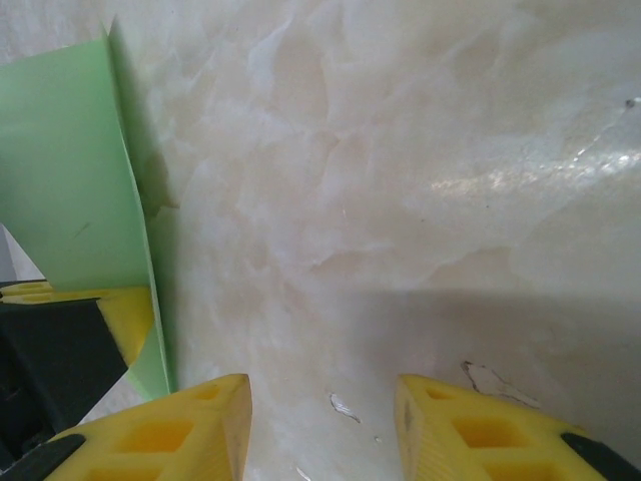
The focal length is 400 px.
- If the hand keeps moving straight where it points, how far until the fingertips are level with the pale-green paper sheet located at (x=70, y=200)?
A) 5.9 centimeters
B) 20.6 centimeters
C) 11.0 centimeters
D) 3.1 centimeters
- C
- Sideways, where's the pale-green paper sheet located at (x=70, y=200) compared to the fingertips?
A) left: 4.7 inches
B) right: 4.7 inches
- A
